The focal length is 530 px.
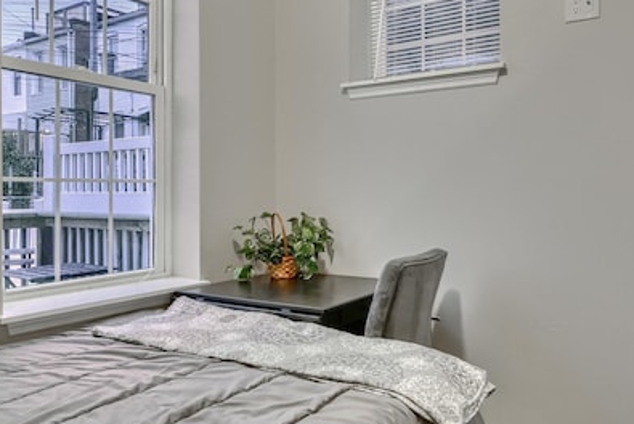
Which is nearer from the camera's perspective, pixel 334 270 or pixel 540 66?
pixel 540 66

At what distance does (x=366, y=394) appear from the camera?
122 cm

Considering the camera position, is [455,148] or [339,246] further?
[339,246]

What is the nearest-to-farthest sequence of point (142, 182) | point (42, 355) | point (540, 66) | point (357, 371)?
1. point (357, 371)
2. point (42, 355)
3. point (540, 66)
4. point (142, 182)

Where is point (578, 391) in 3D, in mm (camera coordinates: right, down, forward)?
(1016, 697, 1935)

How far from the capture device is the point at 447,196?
88.9 inches

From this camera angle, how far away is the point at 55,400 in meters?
1.25

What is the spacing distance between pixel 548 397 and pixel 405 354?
0.95 meters

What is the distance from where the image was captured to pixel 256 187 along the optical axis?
9.14 ft

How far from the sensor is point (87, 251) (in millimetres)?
2332

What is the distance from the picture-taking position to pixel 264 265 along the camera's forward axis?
281 centimetres

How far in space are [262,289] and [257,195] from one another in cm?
63

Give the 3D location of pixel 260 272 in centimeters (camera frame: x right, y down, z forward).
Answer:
(-28, 31, 279)

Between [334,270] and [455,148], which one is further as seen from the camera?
[334,270]

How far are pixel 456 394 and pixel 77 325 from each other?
4.75 ft

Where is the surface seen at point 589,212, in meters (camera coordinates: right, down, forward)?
(1.05, 0.00, 1.89)

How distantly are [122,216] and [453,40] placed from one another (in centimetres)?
170

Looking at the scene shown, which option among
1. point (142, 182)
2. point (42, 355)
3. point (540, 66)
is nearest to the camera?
point (42, 355)

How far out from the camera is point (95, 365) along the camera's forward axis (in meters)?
1.49

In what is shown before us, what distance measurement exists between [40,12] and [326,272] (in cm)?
162

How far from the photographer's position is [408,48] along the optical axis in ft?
8.39

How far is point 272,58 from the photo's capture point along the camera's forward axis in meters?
2.83

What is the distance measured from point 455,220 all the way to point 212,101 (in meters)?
1.26
